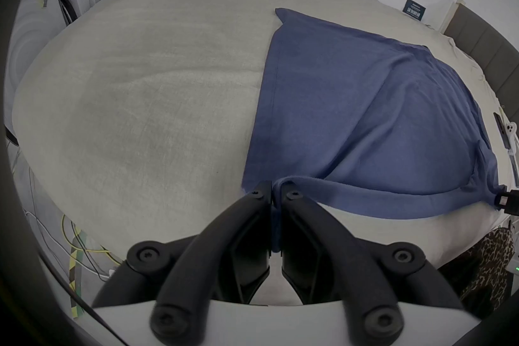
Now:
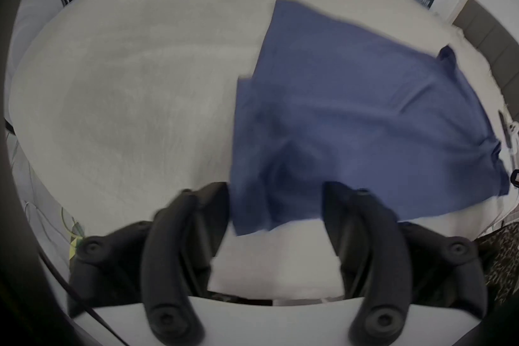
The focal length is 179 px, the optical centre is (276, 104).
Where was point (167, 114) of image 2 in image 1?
[167, 133]
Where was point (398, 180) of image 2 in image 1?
[383, 191]
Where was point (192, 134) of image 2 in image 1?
[190, 150]
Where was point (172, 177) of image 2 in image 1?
[172, 188]
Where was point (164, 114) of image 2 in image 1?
[165, 133]
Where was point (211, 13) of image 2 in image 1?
[207, 40]
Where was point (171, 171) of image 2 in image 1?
[171, 182]
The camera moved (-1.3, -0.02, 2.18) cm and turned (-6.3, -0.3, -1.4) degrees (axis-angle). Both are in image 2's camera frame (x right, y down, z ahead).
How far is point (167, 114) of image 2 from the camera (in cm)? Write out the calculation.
Same point in image 1: (167, 133)
Lens distortion: too large to triangulate
Depth: about 16.3 cm
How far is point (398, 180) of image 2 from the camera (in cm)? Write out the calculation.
Same point in image 1: (383, 191)
Lens distortion: too large to triangulate
Depth: about 16.2 cm
